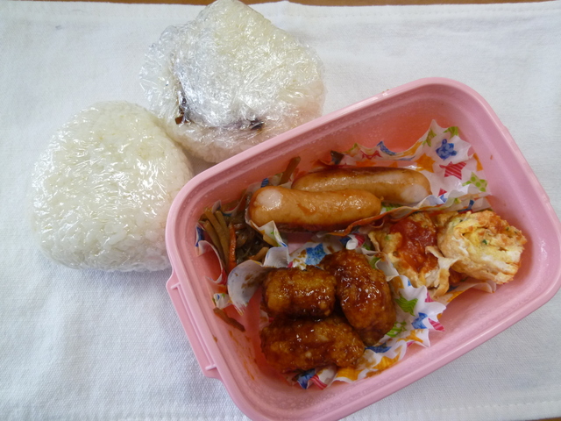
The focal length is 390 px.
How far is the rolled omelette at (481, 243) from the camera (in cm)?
21.6
